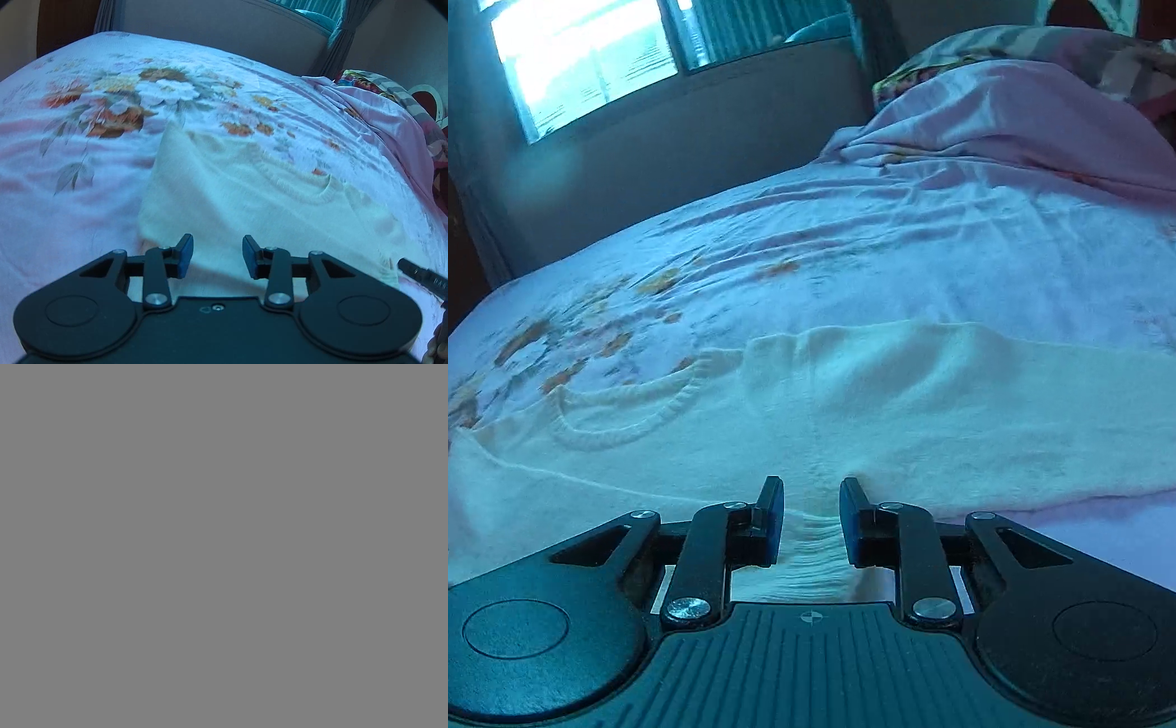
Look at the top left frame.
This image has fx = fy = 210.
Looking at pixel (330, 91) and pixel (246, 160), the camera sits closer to pixel (246, 160).
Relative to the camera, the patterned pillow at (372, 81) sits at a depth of 73.7 cm.
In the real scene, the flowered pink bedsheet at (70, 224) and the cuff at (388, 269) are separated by 43.5 cm, point to point.
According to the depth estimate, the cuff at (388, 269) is 23.3 cm from the camera.
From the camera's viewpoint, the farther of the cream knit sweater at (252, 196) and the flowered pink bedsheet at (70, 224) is the cream knit sweater.
